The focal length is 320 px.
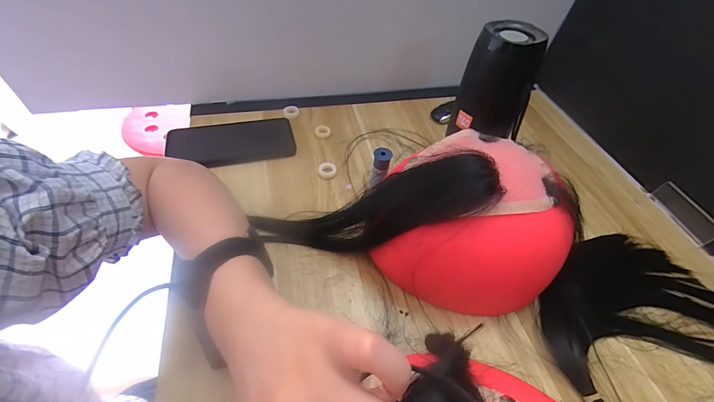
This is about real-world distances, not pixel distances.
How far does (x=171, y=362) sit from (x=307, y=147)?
0.954ft

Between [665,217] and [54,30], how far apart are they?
2.527 feet

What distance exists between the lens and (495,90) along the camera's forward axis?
320 mm

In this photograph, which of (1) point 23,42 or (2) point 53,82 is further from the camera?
(2) point 53,82

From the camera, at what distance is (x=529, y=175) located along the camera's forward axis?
260mm

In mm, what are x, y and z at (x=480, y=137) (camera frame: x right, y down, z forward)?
(112, -58, 289)

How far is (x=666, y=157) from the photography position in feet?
1.633

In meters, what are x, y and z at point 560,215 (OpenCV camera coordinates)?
(0.166, 0.012, 0.259)

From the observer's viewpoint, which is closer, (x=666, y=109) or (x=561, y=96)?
(x=666, y=109)

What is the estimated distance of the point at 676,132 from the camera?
0.488 meters

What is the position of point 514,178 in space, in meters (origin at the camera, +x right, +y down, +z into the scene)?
(0.126, -0.018, 0.255)

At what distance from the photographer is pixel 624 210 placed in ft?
1.362

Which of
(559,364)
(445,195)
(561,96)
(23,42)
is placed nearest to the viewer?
(445,195)

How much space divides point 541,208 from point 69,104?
0.625 meters

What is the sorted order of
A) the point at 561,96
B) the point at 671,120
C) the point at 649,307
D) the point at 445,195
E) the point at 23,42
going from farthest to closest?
the point at 561,96, the point at 671,120, the point at 23,42, the point at 649,307, the point at 445,195

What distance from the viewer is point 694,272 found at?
1.178 ft

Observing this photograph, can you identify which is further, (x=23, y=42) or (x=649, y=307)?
(x=23, y=42)

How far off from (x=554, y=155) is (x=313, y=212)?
14.38 inches

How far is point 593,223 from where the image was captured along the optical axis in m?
0.393

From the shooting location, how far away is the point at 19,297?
19.0cm

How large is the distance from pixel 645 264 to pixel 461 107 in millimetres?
275

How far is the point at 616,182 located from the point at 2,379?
0.649 meters

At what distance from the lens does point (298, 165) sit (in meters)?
0.423
